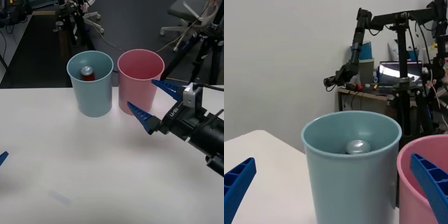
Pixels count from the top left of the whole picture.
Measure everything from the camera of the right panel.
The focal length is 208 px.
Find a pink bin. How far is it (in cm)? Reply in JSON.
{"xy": [423, 207], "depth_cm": 19.3}
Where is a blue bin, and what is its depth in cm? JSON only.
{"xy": [350, 196], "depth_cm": 29.6}
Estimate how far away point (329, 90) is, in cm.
186.6
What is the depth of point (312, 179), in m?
0.327
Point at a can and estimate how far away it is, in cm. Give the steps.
Position in the image: (358, 146)
Endpoints: (346, 148), (368, 145)
Apparent size = √((368 − 346)² + (148 − 145)²) = 22 px
Actual size ≈ 4.4 cm
Depth = focal length × actual size ÷ apparent size = 208 × 4.4 ÷ 22 = 41.6 cm
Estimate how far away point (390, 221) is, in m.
0.343
